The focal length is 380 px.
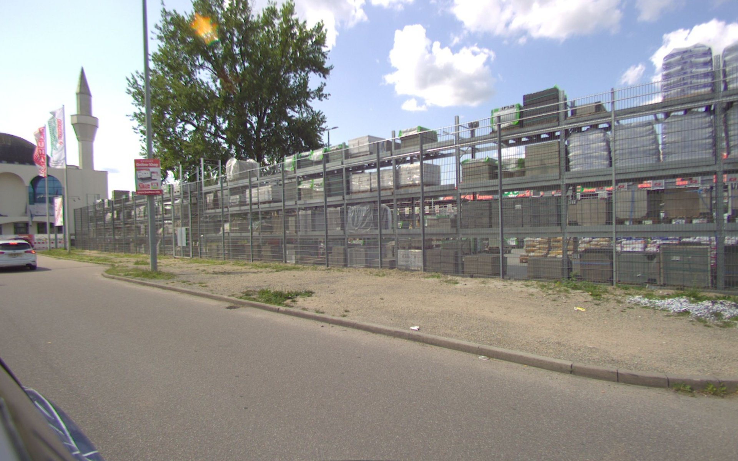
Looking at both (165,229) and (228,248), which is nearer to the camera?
(228,248)

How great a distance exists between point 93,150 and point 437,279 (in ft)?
234

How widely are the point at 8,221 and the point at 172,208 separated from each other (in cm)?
4990

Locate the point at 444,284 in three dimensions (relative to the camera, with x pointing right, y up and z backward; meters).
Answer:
(1.91, -1.26, -8.98)

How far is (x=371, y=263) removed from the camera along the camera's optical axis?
1293 cm

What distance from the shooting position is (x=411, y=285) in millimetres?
9036

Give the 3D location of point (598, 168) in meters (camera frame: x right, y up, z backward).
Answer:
(5.30, 1.33, -8.64)

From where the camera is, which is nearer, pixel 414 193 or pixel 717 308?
pixel 717 308

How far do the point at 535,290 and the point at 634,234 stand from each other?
8.95ft

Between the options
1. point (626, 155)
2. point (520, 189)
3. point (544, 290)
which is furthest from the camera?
point (520, 189)

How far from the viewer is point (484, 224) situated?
33.8 feet

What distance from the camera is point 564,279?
789 centimetres

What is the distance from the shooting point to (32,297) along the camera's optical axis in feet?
32.2

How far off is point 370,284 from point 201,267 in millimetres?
9751

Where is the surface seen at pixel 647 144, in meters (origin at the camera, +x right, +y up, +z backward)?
(5.99, 1.74, -8.09)

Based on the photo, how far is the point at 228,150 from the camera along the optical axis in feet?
101

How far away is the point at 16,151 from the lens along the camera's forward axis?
187ft

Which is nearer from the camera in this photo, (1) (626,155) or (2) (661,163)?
(2) (661,163)

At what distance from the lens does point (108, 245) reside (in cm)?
3152

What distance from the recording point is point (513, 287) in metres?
8.10

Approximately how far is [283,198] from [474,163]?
8025 mm

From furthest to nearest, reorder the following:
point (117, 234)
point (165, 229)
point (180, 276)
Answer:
1. point (117, 234)
2. point (165, 229)
3. point (180, 276)

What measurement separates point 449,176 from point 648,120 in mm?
4509
